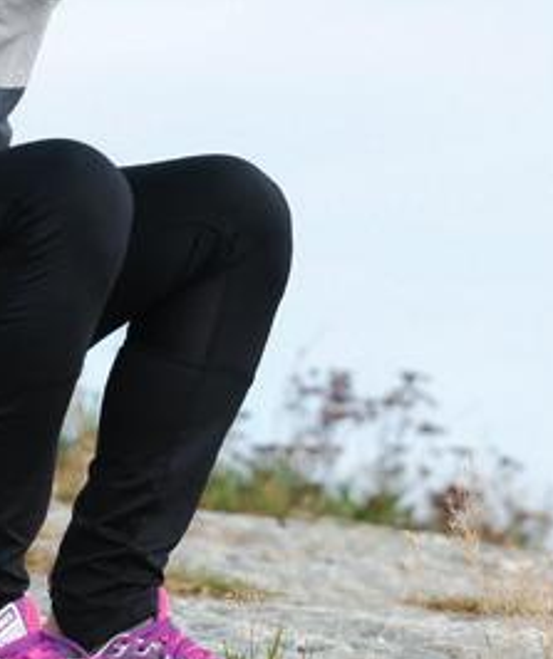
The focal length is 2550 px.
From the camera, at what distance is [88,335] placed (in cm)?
361

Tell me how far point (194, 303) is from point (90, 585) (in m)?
0.48

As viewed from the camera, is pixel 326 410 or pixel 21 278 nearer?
pixel 21 278

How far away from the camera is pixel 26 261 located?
3518 mm

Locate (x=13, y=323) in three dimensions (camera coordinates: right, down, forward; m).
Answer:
(-0.36, -0.01, 3.53)

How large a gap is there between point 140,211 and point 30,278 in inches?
15.3

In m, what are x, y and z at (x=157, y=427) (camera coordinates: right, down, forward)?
(-0.18, 0.15, 3.91)

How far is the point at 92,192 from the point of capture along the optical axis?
353 cm

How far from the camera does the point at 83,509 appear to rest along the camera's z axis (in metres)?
3.96

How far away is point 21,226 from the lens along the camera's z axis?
3514mm

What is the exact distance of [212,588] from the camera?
725 cm

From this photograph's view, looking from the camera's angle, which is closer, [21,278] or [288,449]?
[21,278]

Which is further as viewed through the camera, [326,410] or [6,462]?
[326,410]

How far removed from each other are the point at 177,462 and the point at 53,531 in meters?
4.85

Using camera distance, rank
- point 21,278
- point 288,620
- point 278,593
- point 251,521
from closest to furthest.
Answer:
point 21,278 → point 288,620 → point 278,593 → point 251,521

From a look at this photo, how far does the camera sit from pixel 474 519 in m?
8.74

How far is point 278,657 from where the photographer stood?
5238 millimetres

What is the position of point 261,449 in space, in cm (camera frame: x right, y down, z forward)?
(-6, 49, 1044)

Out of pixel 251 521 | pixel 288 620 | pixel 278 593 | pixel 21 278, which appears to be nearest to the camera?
pixel 21 278

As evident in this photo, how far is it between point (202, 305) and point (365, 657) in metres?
1.74

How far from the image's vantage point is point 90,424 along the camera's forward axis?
402 inches

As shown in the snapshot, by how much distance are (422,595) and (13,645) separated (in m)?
4.29

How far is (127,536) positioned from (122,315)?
1.12 feet
